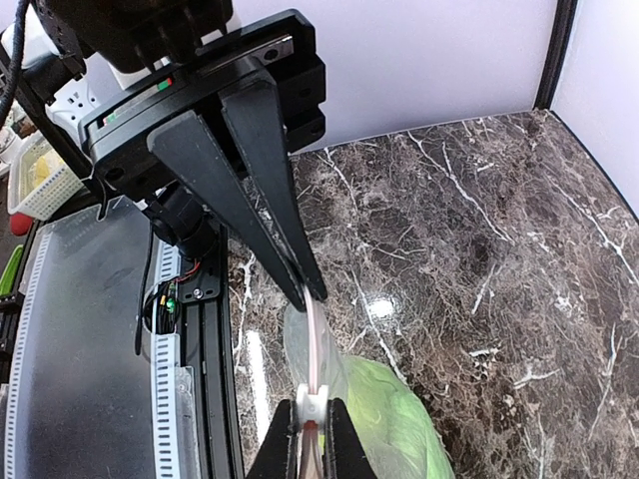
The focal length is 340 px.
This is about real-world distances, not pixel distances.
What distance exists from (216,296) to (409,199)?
33.0cm

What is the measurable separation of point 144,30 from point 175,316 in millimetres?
469

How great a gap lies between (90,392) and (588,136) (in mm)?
1023

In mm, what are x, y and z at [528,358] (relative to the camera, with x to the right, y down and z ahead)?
(275, 149, 353)

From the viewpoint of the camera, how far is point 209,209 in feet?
0.356

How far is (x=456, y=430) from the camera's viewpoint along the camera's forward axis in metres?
0.329

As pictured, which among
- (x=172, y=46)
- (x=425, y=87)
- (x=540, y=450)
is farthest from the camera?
(x=425, y=87)

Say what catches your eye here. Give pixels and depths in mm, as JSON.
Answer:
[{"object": "zipper", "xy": [316, 345], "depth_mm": 103}]

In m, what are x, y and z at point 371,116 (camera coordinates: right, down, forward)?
(0.119, -0.240, 0.627)

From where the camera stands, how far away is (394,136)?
1.992ft

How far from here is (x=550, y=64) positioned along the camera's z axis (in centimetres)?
53.2

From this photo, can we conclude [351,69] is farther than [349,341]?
Yes

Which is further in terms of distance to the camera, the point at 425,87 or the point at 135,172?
the point at 425,87

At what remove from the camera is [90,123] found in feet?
0.348

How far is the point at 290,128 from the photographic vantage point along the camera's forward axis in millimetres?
151

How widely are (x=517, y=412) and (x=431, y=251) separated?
0.248 m

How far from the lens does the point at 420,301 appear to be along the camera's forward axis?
42.6 cm

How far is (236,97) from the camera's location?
103 mm
